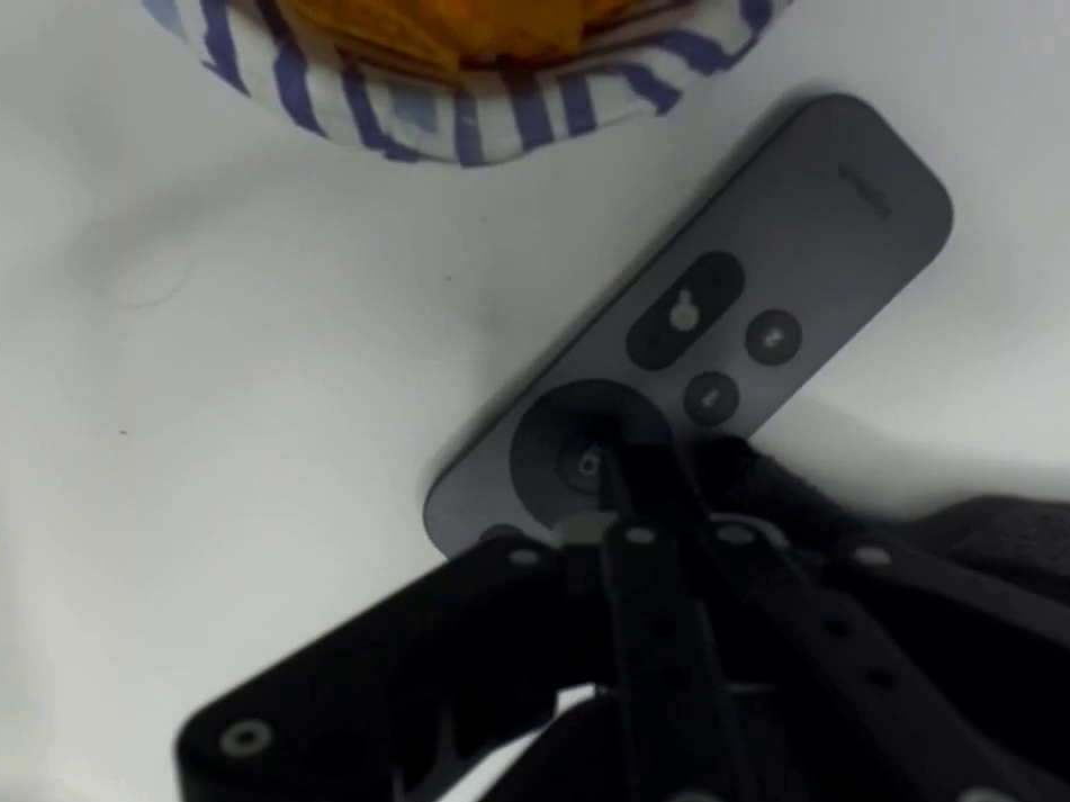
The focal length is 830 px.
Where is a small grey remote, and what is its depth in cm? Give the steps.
Location: (838, 191)
Endpoints: (619, 292), (758, 429)
Apparent size = √((758 − 619)² + (429 − 292)²) = 195 px
Real size ≈ 4.8 cm
Depth = focal length × real size ÷ apparent size = 830 × 4.8 ÷ 195 = 20.4 cm
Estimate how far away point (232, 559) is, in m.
0.208
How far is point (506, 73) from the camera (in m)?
0.165
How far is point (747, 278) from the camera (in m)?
0.191
